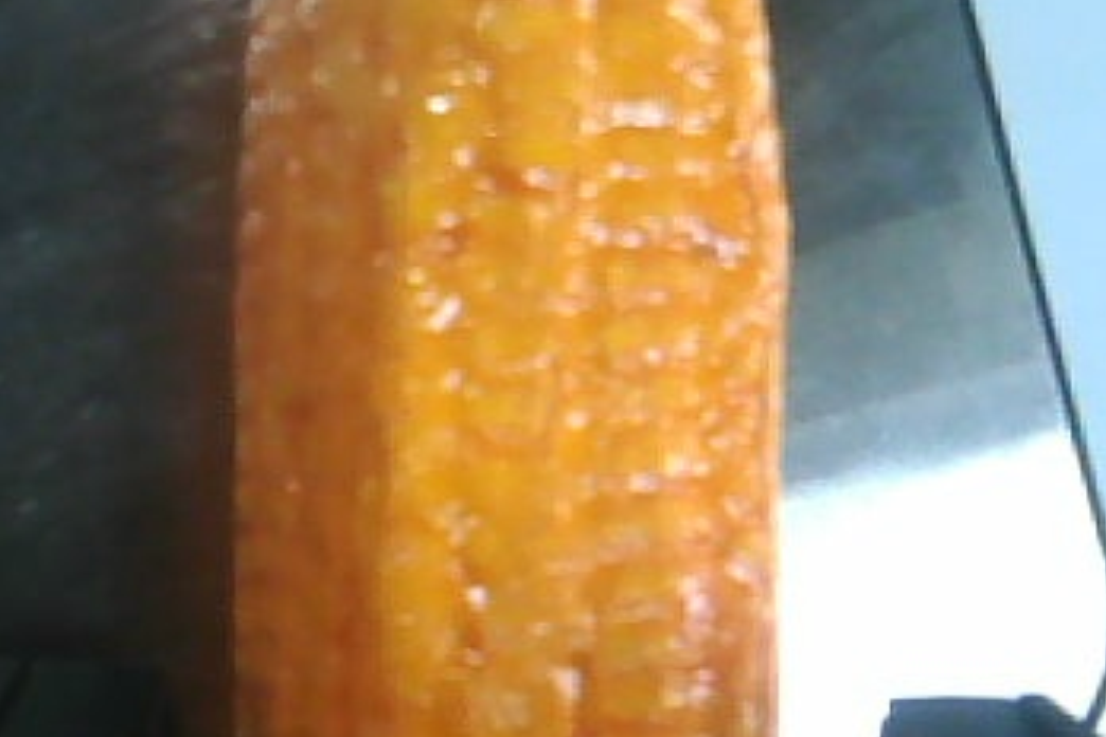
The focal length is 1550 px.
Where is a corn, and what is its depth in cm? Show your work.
Pixel: (516, 243)
Edges: (236, 495), (773, 495)
Span in the image = 773 - 236 = 537 px
Real span ~ 3.8 cm
Depth = focal length * real span / span in the image = 1550 * 3.8 / 537 = 11.0 cm
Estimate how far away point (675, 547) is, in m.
0.104
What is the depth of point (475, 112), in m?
0.102
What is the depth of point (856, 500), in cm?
15.9
